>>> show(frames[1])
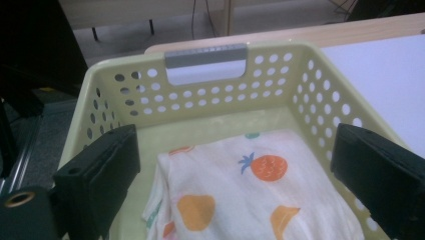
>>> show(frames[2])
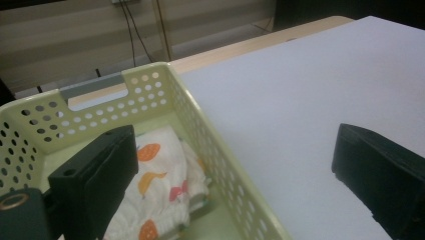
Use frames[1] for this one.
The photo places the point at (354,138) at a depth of 0.082 m.
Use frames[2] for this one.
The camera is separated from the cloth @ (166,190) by 0.220 m.
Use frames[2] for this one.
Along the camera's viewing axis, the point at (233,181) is 0.183 m out.
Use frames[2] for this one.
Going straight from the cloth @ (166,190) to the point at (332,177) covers 0.188 m.
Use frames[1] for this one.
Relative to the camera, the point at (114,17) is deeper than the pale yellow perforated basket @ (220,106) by 0.938 m.
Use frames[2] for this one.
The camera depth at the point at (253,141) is 0.297 m.
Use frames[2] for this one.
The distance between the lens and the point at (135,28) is 1.263 m.
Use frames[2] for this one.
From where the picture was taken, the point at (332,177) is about 0.249 m away.
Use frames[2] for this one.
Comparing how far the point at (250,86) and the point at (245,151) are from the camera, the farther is the point at (250,86).
